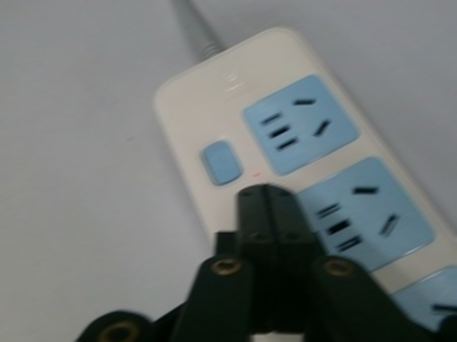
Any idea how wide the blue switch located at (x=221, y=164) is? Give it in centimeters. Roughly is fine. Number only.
1
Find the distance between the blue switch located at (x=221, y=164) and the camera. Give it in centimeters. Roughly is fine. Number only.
13
